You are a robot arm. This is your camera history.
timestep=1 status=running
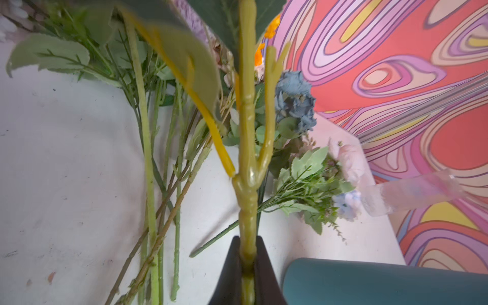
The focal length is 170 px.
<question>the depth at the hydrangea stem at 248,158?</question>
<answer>approx. 7.0cm</answer>
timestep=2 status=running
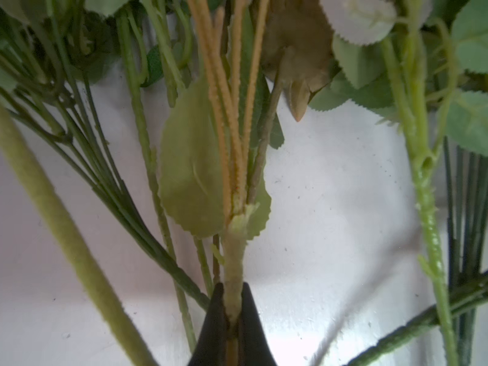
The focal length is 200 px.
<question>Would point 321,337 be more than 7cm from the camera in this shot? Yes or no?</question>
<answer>yes</answer>
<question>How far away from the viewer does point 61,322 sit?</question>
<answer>approx. 11.4cm</answer>
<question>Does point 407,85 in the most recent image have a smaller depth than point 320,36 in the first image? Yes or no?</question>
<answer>yes</answer>
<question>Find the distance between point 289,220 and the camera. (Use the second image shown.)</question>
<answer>approx. 13.4cm</answer>
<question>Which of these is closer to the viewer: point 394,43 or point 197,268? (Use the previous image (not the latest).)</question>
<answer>point 197,268</answer>
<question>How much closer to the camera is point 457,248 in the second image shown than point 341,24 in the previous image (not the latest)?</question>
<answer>28.9cm</answer>
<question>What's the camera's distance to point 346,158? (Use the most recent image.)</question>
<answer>approx. 14.1cm</answer>
